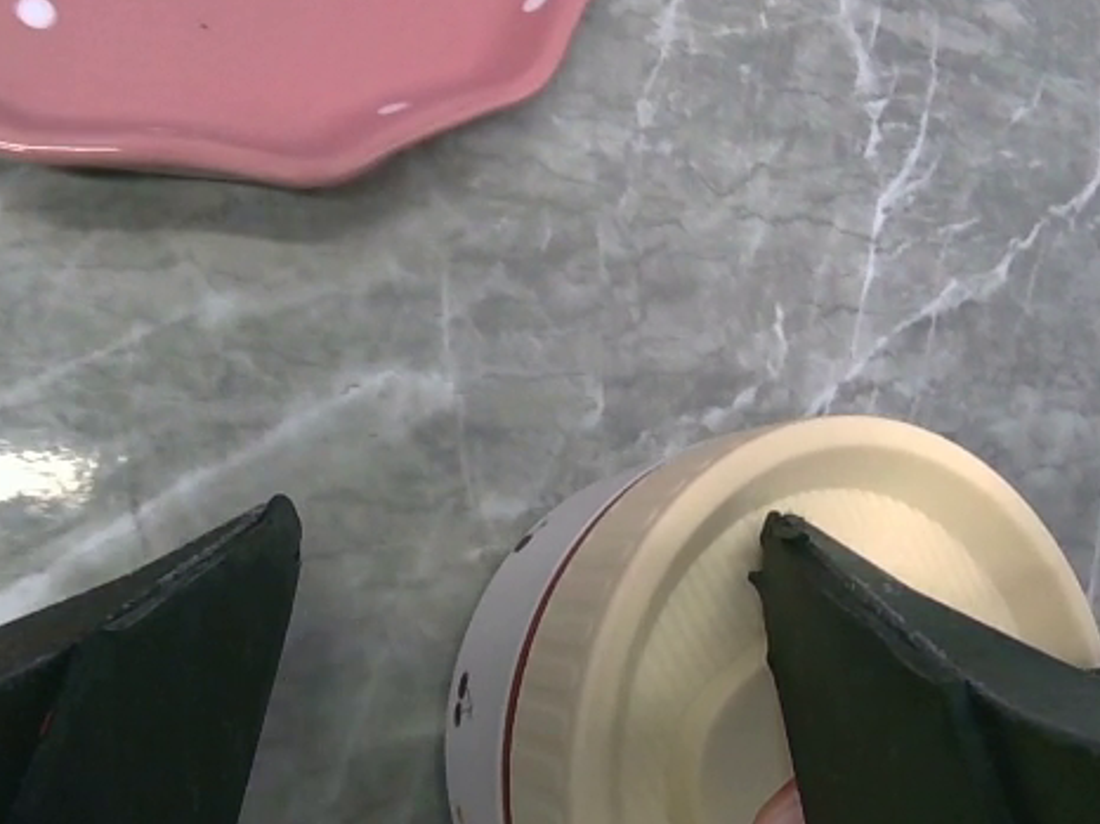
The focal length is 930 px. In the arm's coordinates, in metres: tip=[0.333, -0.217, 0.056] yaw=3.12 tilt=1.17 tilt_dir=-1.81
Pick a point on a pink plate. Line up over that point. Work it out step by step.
Pink plate: at (270, 12)
Where the gripper would land: (434, 549)
Offset right in the image ≈ -0.043 m
Offset up in the image ≈ 0.102 m
Image right, in the arm's axes = (cos(yaw), sin(yaw)) = (cos(3.12), sin(3.12)) = (-1.000, 0.022)
Image up, in the arm's axes = (-sin(yaw), cos(yaw)) = (-0.022, -1.000)
Move = offset right × image right + offset up × image up = -0.043 × (-1.000, 0.022) + 0.102 × (-0.022, -1.000) = (0.041, -0.103) m
Target = tip + move = (0.333, -0.217) + (0.041, -0.103) = (0.374, -0.320) m
Length of the move = √(0.041² + (-0.103)²) = 0.111 m
Lined up before the move (within 0.02 m)? 0.111 ≥ 0.02, so no
